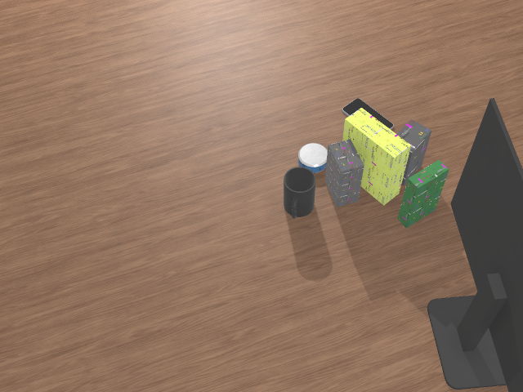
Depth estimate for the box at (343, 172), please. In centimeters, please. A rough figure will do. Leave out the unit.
159
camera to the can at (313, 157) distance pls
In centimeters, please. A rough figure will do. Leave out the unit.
177
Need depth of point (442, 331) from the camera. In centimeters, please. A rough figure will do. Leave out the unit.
149
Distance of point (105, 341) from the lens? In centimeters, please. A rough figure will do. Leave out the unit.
151
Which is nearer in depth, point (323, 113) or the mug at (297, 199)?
mug at (297, 199)
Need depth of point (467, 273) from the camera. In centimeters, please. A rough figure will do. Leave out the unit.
159
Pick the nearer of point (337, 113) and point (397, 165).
point (397, 165)
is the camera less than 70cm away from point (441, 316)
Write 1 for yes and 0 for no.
0
